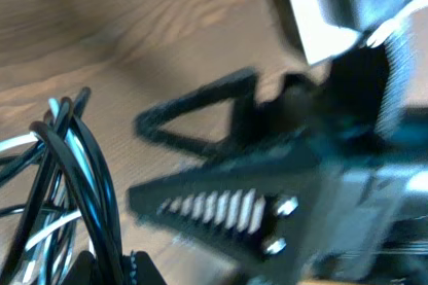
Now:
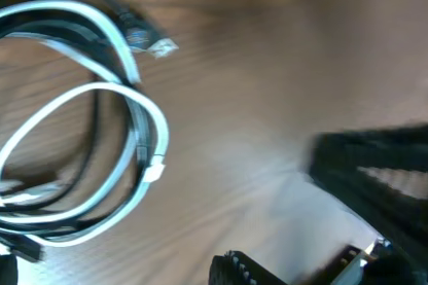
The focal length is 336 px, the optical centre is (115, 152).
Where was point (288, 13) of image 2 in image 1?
[94, 83]
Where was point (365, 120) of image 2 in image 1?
[217, 132]
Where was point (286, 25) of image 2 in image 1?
[96, 91]
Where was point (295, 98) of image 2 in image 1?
[131, 135]
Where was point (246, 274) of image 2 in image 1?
on the gripper
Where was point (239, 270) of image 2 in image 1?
on the gripper
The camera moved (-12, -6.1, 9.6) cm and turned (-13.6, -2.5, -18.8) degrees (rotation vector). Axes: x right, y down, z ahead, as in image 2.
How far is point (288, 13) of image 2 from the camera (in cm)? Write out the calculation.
Match in image 1: (94, 83)
Lens distortion: small
Without the rotation = (94, 83) rotated by (13.6, 2.5, 18.8) degrees = (146, -6)
Parallax in x = 146 - 288 = -142 px
Pixels from centre = 146 - 115 = 31 px
Depth = (focal length · move right - pixels from centre · move ahead) / parallax = (336 · (-12) - 31 · 9.6) / (-142) = (-4032 - 297.6) / (-142) = -4329.6 / (-142) = 30.5 cm
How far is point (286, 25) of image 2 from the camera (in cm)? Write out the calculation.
Match in image 1: (96, 91)
Lens distortion: small
Without the rotation = (96, 91) rotated by (13.6, 2.5, 18.8) degrees = (146, 4)
Parallax in x = 146 - 286 = -140 px
Pixels from centre = 146 - 115 = 31 px
Depth = (focal length · move right - pixels from centre · move ahead) / parallax = (336 · (-12) - 31 · 9.6) / (-140) = (-4032 - 297.6) / (-140) = -4329.6 / (-140) = 30.9 cm
